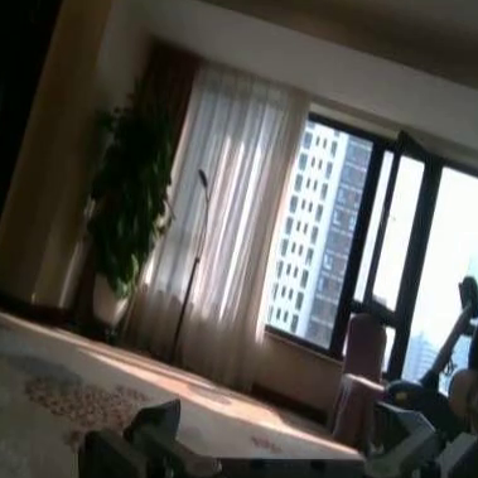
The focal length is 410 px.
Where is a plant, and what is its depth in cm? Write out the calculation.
Pixel: (128, 225)
Opposite edges: (91, 195), (166, 201)
Size in the image = sqrt((166 - 91)^2 + (201 - 195)^2) = 75 px
Physical size: about 60.9 cm
Depth = focal length * physical size / size in the image = 410 * 60.9 / 75 = 332.9 cm
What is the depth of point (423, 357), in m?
4.00
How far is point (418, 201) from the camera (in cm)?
413.4
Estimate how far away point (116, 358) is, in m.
3.00
